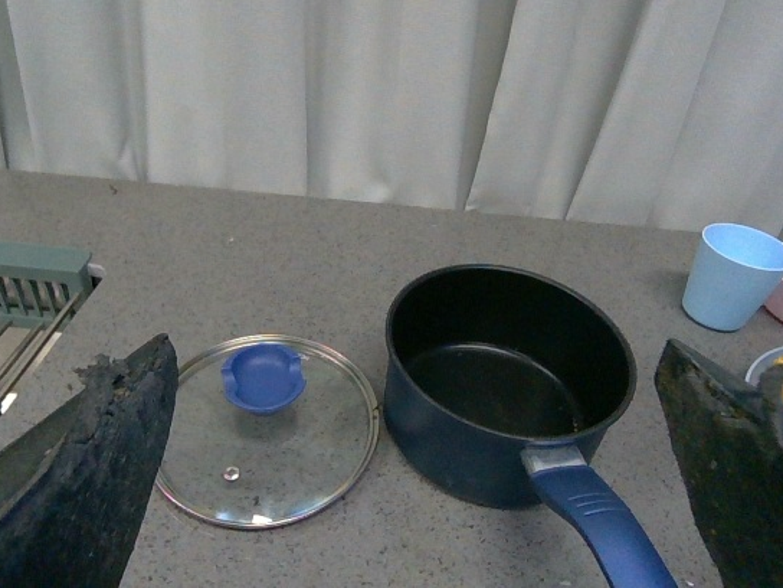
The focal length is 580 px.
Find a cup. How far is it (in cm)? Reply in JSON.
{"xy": [741, 263], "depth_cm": 50.6}
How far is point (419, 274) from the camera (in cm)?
59.8
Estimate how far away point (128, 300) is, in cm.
53.8
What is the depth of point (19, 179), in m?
0.717
